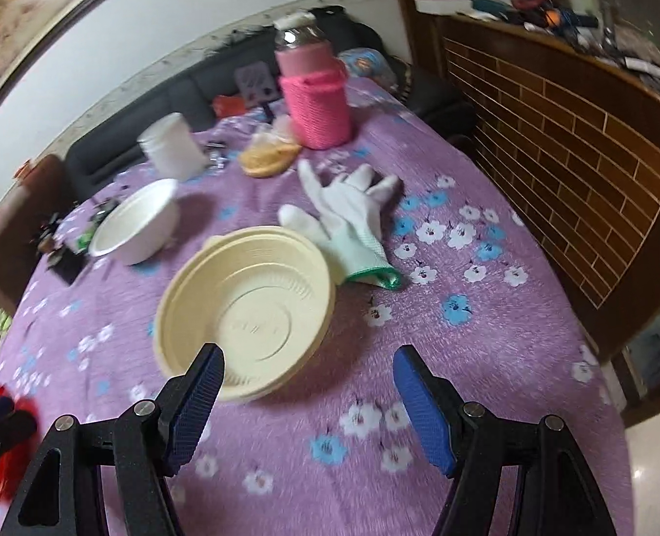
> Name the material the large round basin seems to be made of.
Plastic
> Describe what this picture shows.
A two-jawed black gripper faces a table with a purple floral cloth, holding bowls, work gloves, a flask and other small items, with a dark sofa behind.
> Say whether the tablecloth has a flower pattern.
Yes, it does.
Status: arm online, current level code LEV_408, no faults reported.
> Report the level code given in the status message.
The level code is LEV_408.
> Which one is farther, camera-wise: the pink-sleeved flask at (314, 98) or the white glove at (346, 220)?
pink-sleeved flask
